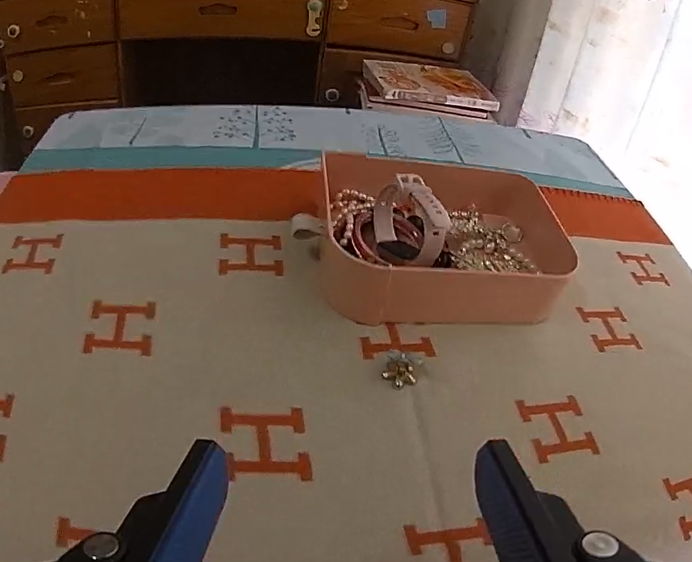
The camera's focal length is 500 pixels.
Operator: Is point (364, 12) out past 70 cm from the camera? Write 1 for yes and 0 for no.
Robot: 1
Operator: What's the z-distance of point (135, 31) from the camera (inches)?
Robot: Approx. 43.2 in
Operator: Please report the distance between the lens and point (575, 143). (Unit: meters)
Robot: Approx. 0.659 m
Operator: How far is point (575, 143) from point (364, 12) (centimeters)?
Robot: Approx. 73.0 cm
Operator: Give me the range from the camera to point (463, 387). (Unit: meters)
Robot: Approx. 0.319 m
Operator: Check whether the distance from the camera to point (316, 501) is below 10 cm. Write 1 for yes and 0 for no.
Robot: 0
